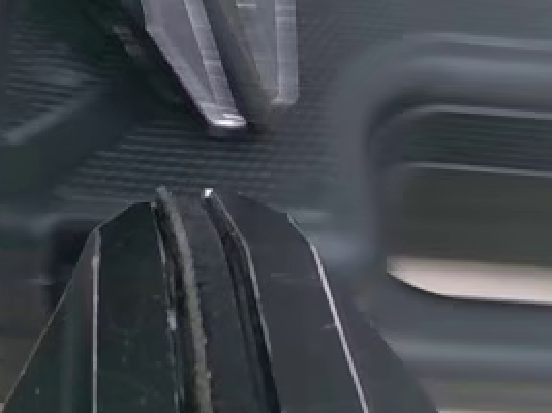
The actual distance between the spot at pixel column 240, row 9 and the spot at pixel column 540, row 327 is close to 0.067 metres.
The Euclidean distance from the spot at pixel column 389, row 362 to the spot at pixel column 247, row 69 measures 0.065 metres.
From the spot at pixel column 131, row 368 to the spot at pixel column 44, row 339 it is 0.010 metres.
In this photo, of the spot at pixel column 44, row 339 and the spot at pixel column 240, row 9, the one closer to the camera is the spot at pixel column 44, row 339.
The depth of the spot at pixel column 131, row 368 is 0.063 metres.
